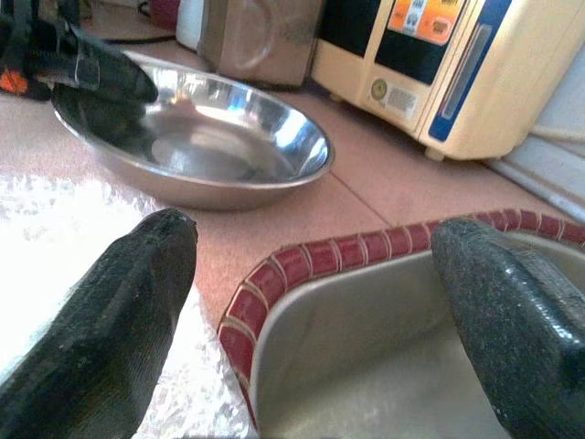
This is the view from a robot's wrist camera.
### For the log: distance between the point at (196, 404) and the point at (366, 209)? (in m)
Close to 0.182 metres.

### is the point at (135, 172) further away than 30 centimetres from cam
no

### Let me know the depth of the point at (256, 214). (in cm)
It's roughly 21.0 centimetres from the lens.

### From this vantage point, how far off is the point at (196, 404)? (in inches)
I'd estimate 3.5 inches.

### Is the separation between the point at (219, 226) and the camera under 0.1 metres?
no

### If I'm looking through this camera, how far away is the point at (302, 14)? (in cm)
38.2 centimetres.

